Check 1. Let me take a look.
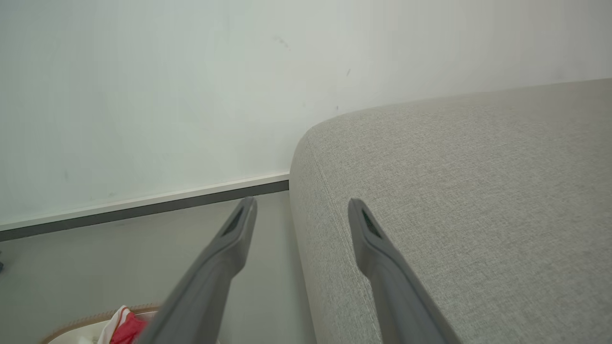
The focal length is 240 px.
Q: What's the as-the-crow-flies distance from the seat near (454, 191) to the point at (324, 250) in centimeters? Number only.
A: 13.5
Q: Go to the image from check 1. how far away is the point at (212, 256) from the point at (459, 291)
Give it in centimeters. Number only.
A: 16.4
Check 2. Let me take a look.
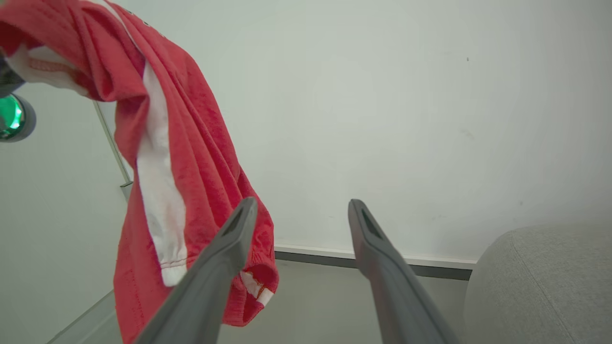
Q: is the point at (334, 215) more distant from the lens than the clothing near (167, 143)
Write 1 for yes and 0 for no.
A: 1
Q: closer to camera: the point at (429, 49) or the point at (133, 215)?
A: point at (133, 215)
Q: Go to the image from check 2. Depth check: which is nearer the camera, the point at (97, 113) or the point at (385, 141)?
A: point at (385, 141)
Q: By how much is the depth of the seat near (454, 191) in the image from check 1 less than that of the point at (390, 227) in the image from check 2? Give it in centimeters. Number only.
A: 47.2
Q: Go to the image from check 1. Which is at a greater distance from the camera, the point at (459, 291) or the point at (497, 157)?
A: point at (497, 157)
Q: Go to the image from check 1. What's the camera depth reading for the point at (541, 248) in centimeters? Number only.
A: 15.8
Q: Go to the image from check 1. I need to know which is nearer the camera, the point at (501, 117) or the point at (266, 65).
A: point at (501, 117)
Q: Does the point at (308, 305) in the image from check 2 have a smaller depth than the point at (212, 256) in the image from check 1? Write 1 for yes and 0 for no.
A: 0
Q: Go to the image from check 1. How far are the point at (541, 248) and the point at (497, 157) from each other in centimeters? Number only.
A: 10.8
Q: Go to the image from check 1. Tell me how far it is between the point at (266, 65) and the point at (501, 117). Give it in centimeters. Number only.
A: 46.0
